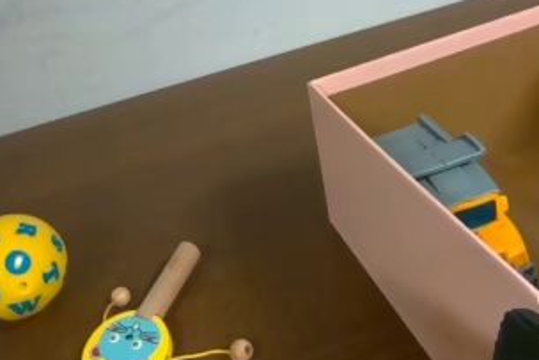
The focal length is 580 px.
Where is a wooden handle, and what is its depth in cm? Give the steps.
Location: (167, 286)
Opposite edges: (147, 318), (192, 245)
Apparent span = sqrt((192 - 147)**2 + (318 - 245)**2) = 86 px
Actual span ~ 5.4 cm
Distance = focal length * actual span / apparent span = 580 * 5.4 / 86 = 36.4 cm
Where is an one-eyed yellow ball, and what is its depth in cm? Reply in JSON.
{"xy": [15, 252], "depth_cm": 33.1}
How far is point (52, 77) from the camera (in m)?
0.597
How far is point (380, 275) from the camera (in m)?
0.314
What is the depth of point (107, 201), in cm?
46.1
